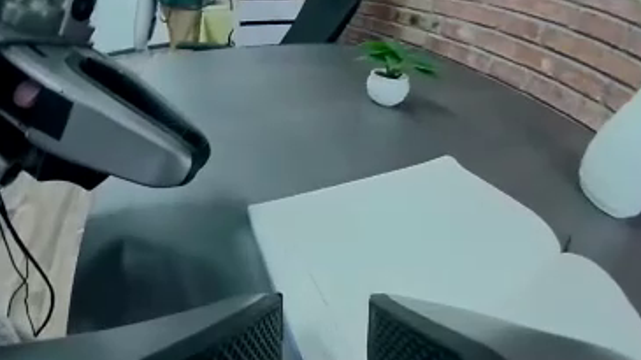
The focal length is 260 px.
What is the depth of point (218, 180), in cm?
23.2
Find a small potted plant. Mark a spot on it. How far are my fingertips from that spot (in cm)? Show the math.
Where the fingertips would meet: pixel (308, 290), depth ≈ 10.7 cm
Small potted plant: pixel (387, 85), depth ≈ 36.6 cm
Forward = object depth - fingertip depth = 36.6 - 10.7 = 25.9 cm
Right of the fingertips ≈ 9.7 cm
Down from the fingertips ≈ -16.9 cm
Total distance = sqrt(forward^2 + right^2 + down^2) = sqrt(25.9^2 + 9.7^2 + (-16.9)^2) = 32.4 cm
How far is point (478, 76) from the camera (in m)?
0.62
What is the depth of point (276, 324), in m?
0.10
